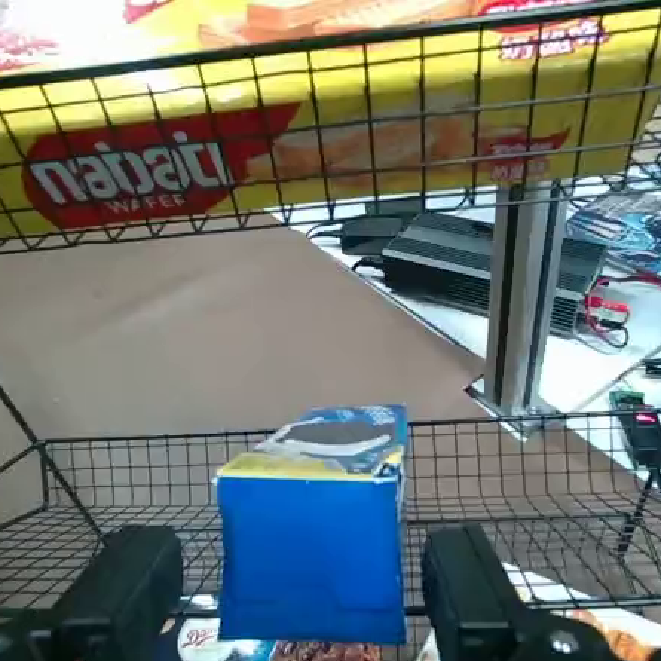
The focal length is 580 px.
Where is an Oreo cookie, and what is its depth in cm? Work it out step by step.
Position in the image: (314, 551)
Edge pixels: (221, 523), (399, 524)
Size in pixels = √((399 − 221)² + (524 − 523)²) = 178 px
Actual size ≈ 5.4 cm
Distance from the camera = focal length × actual size ÷ size in pixels = 580 × 5.4 ÷ 178 = 17.6 cm
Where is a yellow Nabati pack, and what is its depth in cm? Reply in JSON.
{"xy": [305, 134], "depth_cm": 14.3}
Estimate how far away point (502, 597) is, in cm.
10.9
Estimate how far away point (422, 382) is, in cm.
61.1
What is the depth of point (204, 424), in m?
0.60
